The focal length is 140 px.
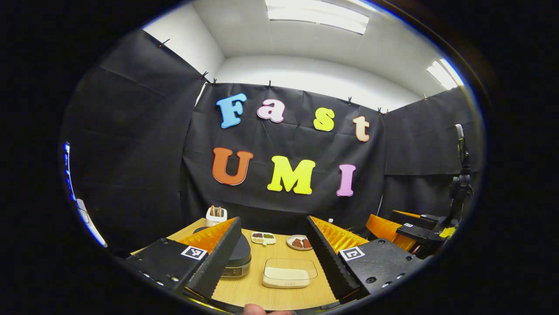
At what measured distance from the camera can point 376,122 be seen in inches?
39.42

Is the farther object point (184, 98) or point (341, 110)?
point (341, 110)

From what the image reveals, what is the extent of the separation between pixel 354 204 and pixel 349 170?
0.30 meters

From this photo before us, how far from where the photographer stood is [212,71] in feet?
4.10

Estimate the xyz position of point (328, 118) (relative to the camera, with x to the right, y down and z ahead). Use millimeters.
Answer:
(414, -393, 1062)

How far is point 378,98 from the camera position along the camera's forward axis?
4.429ft

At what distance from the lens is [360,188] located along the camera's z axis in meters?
0.94

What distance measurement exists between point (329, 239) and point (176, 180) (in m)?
1.13

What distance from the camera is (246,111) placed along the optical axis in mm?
1061

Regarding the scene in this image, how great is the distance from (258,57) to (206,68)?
76.0 centimetres

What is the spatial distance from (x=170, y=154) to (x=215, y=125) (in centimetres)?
45.6

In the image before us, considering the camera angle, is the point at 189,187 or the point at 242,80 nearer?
the point at 189,187

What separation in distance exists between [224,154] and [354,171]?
101.0 cm

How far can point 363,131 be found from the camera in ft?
3.35

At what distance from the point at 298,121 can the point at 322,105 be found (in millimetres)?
294

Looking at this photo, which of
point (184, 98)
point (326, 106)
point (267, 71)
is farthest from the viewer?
point (267, 71)

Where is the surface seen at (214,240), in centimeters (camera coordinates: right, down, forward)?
(-5.3, 7.5, 8.9)

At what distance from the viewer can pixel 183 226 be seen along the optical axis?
86.1cm

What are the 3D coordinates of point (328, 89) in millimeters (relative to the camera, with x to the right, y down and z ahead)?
(547, -882, 1300)

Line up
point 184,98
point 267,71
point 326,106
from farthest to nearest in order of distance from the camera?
1. point 267,71
2. point 326,106
3. point 184,98

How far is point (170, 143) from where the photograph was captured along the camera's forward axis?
786mm

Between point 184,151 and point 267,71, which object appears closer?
point 184,151

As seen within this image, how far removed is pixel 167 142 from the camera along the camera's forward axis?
0.76 meters
